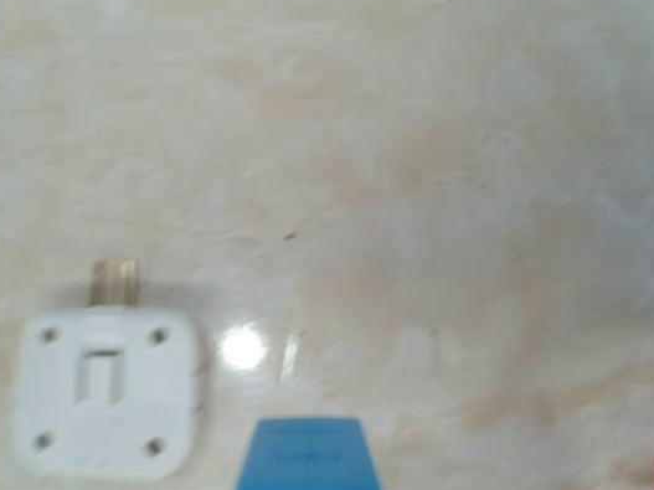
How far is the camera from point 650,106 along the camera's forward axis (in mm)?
230

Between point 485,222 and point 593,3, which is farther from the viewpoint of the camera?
point 593,3

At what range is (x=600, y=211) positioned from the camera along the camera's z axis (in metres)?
0.221

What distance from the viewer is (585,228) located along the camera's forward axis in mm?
220

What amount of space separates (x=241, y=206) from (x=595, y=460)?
15.3 cm

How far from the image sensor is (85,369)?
200mm

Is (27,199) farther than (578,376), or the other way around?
(27,199)

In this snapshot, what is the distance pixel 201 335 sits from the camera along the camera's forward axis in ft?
0.712

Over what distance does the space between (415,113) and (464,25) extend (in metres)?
0.045

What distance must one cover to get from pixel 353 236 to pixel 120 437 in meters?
0.104

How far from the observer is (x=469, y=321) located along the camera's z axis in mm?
214

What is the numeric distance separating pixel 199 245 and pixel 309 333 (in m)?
0.051

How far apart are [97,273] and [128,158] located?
0.152 feet

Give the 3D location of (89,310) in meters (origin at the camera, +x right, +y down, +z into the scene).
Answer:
(-0.081, 0.022, 0.206)

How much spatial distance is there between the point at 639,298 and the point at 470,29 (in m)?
0.121

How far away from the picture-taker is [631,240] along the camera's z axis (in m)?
0.218

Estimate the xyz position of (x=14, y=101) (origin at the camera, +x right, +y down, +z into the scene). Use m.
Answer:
(-0.131, -0.061, 0.246)

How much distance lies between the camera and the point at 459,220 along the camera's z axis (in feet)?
0.732

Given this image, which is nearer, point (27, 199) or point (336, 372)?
point (336, 372)

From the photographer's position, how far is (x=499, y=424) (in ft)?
0.673

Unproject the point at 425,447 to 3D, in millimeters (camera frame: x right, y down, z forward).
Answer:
(33, 67, 205)
